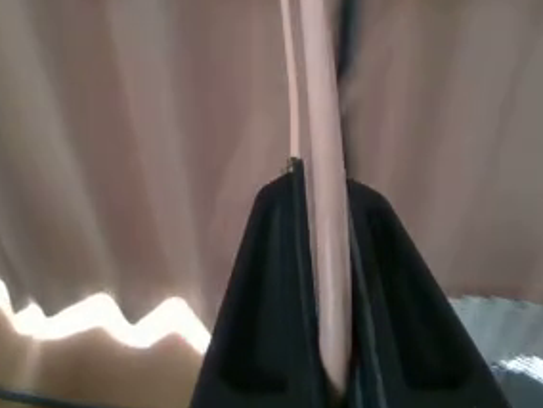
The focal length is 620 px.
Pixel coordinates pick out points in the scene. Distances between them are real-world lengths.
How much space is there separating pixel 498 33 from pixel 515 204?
290mm

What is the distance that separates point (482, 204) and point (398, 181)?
0.435 feet

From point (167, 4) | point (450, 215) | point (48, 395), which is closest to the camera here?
point (167, 4)

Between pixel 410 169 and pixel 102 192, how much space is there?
1.533 ft

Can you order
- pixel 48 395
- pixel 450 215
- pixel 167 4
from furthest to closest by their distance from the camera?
pixel 48 395
pixel 450 215
pixel 167 4

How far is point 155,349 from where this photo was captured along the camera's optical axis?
1.230 metres

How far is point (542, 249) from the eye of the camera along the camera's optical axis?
0.957 metres

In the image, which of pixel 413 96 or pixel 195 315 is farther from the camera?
pixel 195 315

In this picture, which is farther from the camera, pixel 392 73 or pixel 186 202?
pixel 186 202

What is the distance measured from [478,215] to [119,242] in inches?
23.04

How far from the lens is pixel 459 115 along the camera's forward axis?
0.781m

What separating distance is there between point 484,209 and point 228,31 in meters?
0.453

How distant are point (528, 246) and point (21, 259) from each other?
865mm

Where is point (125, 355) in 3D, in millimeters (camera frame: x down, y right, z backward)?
(303, -292, -1222)

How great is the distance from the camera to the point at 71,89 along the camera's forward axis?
809mm

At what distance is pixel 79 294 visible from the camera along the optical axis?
117.5 centimetres

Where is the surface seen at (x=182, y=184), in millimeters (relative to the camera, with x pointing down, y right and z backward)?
(-28, -133, -928)

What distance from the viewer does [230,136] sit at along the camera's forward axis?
2.782 feet

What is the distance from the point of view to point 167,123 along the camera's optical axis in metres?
0.842

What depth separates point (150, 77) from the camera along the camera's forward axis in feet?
2.582

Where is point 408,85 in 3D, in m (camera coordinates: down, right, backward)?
(-0.143, 0.167, -0.753)

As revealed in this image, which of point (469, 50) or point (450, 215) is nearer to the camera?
point (469, 50)

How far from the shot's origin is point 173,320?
123.0cm
